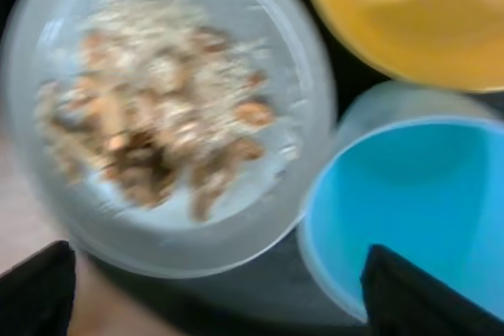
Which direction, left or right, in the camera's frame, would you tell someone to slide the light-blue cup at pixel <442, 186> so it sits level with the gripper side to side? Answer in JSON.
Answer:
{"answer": "left"}
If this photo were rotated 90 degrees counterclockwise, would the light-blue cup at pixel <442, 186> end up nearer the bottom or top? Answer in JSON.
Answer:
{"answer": "top"}
